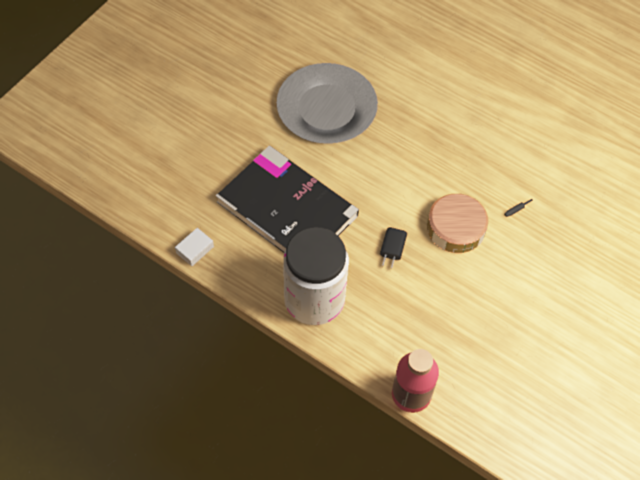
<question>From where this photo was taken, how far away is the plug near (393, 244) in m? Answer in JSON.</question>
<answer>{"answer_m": 1.42}</answer>
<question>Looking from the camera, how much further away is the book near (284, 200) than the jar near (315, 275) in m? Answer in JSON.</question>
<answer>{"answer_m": 0.19}</answer>
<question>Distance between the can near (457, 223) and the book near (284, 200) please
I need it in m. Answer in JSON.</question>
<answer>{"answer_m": 0.25}</answer>
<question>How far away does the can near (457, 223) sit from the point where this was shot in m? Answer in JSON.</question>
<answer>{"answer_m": 1.41}</answer>
